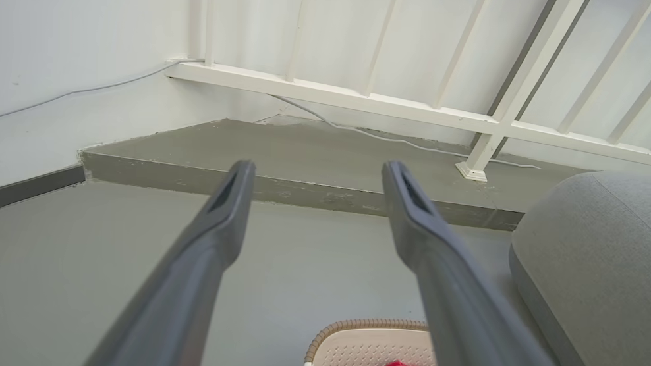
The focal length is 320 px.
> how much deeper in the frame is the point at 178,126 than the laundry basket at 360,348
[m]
0.323
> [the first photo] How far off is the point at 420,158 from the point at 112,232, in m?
0.802
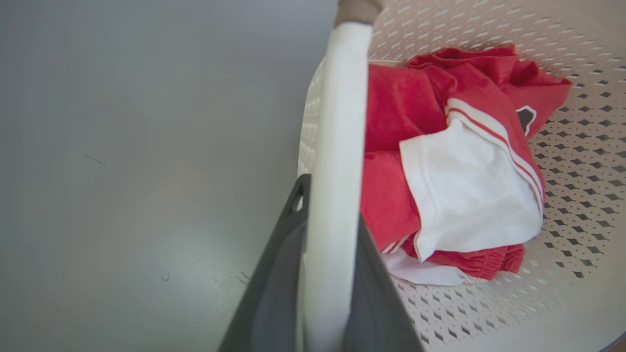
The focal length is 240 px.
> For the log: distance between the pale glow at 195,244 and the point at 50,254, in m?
0.109
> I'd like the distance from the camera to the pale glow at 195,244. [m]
0.203
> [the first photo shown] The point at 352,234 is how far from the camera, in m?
0.764
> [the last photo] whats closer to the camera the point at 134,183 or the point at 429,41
point at 429,41
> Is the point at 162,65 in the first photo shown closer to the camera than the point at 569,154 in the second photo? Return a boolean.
false
